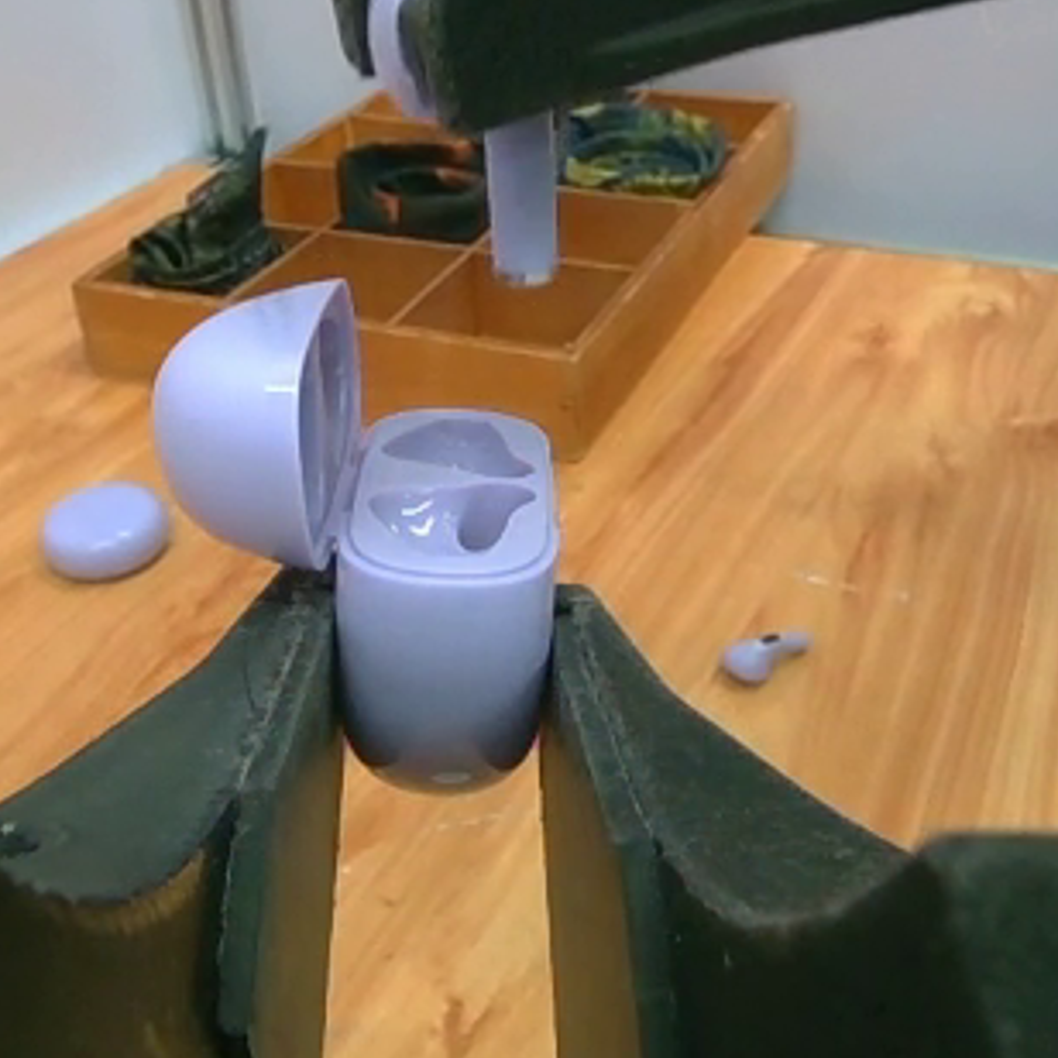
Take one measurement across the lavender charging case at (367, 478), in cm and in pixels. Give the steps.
Actual size ≈ 4.8 cm
Edges: (242, 303), (538, 716)
Size in the image = √((538 − 242)² + (716 − 303)²) = 508 px
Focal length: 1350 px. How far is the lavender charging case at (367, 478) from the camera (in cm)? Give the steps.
Distance from the camera = focal length × actual size ÷ size in the image = 1350 × 4.8 ÷ 508 = 12.8 cm
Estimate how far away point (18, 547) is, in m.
0.540
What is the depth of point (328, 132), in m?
0.812
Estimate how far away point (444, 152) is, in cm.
69.9
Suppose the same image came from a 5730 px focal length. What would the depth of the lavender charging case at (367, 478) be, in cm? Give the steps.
Distance from the camera = focal length × actual size ÷ size in the image = 5730 × 4.8 ÷ 508 = 54.1 cm
